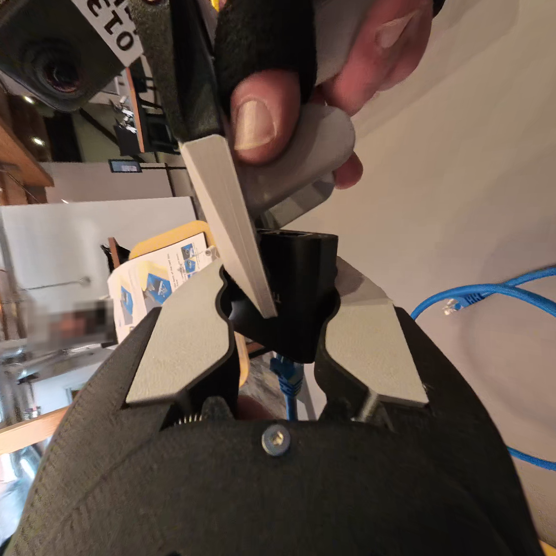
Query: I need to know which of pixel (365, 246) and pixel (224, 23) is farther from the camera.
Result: pixel (365, 246)
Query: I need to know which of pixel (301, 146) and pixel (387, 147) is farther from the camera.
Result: pixel (387, 147)
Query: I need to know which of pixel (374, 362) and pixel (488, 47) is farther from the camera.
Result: pixel (488, 47)
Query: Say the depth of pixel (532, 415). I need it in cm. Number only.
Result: 20.7
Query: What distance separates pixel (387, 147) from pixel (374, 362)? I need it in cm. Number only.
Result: 28.8
